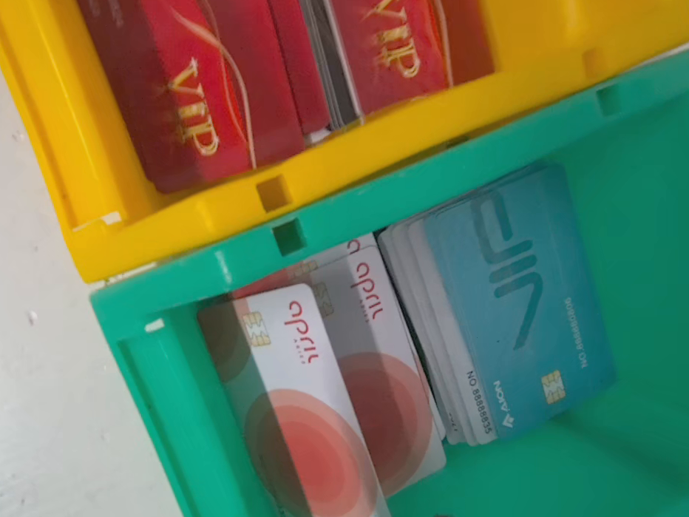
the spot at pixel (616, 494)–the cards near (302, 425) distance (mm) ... 100
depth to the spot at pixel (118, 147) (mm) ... 145
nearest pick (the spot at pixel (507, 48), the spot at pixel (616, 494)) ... spot at pixel (616, 494)
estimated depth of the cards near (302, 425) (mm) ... 168
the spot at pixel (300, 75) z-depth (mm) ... 180
